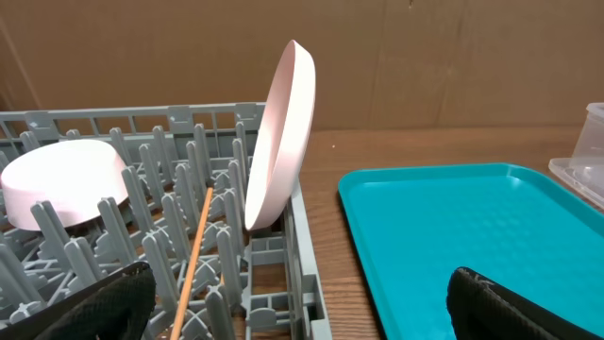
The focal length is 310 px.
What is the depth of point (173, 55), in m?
0.54
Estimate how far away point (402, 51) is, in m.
0.55
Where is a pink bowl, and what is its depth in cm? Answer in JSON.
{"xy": [284, 131], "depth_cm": 21.3}
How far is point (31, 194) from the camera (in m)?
0.27
